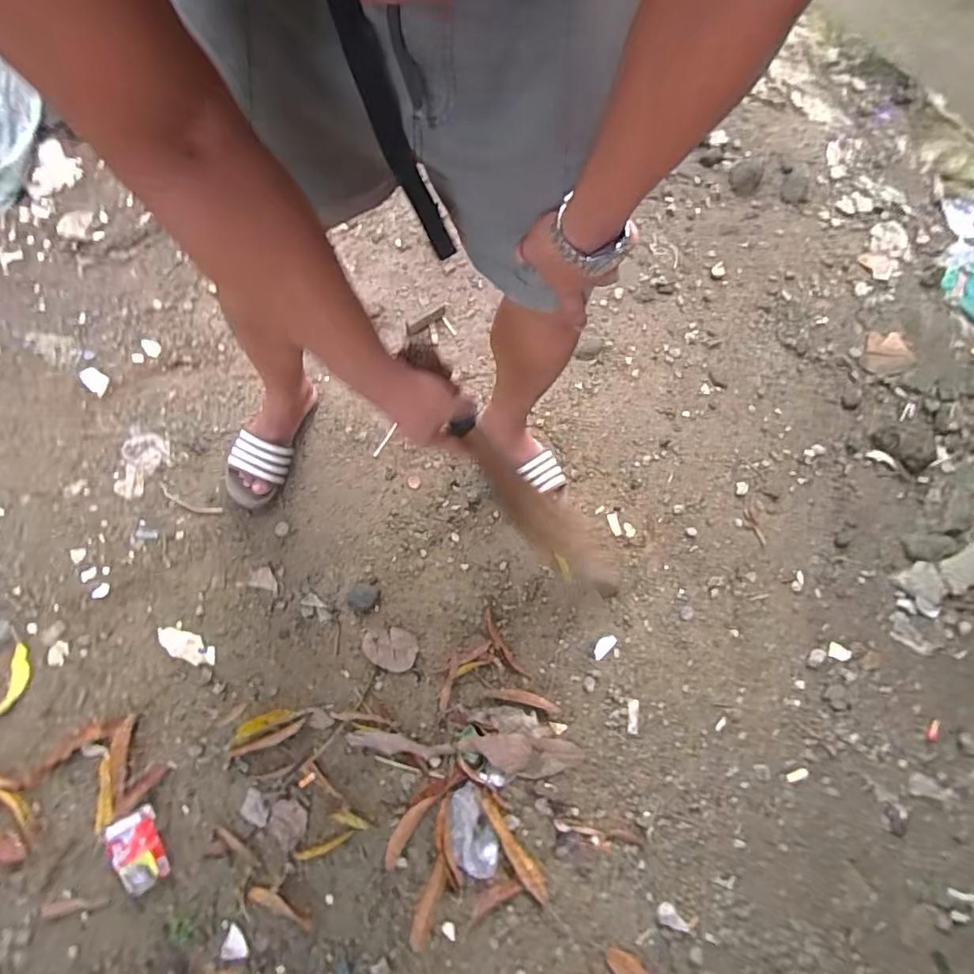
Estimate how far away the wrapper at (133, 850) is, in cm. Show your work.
Edges: (123, 817), (147, 892)
Real span ≈ 12.4 cm
Apparent span = √((147 - 123)² + (892 - 817)²) = 79 px
Focal length ≈ 540 px
Distance from the camera = focal length · real span / apparent span = 540 · 12.4 / 79 = 84.8 cm
